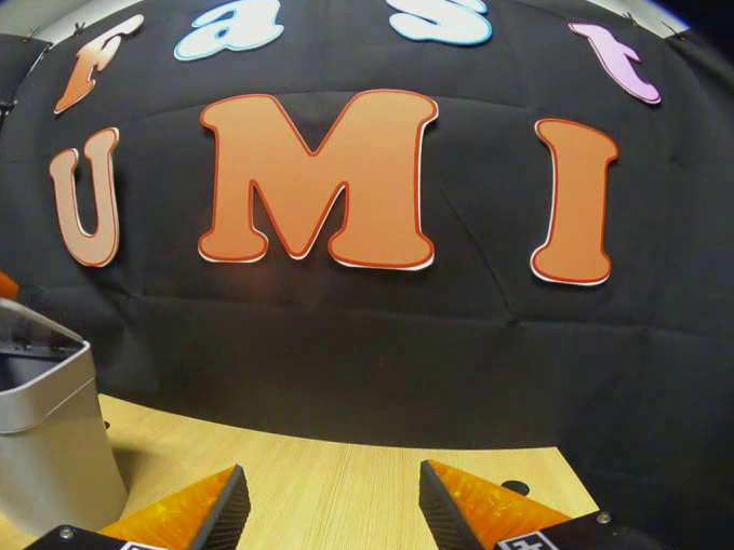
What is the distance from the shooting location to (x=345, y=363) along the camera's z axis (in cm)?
51.2

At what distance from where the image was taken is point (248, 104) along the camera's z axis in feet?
1.482

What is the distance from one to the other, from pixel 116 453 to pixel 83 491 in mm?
233

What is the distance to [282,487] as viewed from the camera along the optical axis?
41.0 cm

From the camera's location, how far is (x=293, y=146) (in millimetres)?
454

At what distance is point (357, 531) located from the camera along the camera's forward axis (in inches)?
13.05

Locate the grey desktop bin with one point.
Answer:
(28,434)

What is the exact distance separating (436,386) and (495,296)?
18.3cm

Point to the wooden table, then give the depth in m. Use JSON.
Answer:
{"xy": [330, 484], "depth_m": 0.430}

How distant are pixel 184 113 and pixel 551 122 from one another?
0.575 metres

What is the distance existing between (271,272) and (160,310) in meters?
0.234

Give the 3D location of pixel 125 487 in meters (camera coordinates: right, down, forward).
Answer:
(-0.360, 0.356, 0.327)

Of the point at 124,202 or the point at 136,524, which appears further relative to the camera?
the point at 124,202

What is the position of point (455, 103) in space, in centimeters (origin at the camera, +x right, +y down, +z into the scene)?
(13.3, -28.3, 42.8)

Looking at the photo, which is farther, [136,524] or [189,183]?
[189,183]

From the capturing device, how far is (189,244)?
1.625ft

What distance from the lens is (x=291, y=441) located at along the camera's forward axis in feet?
1.775

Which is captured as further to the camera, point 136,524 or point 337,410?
point 337,410

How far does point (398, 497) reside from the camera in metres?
0.408
